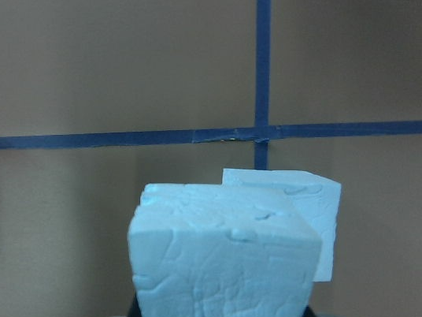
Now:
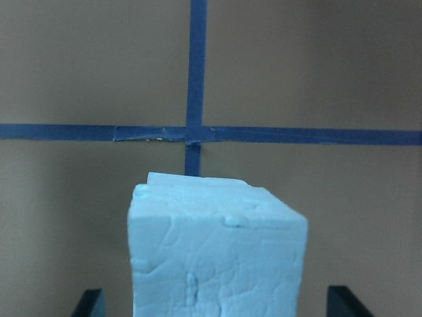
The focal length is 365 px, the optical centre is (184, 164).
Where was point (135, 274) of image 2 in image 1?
moved
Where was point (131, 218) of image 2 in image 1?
moved
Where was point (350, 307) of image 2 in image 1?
on the gripper
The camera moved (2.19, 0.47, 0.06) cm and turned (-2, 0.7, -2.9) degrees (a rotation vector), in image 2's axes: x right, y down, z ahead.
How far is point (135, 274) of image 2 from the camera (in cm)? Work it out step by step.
Match in image 1: it moved, so can't triangulate
Depth ≈ 15.7 cm
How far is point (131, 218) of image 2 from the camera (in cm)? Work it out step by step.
Match in image 1: it moved, so can't triangulate
Depth ≈ 15.6 cm
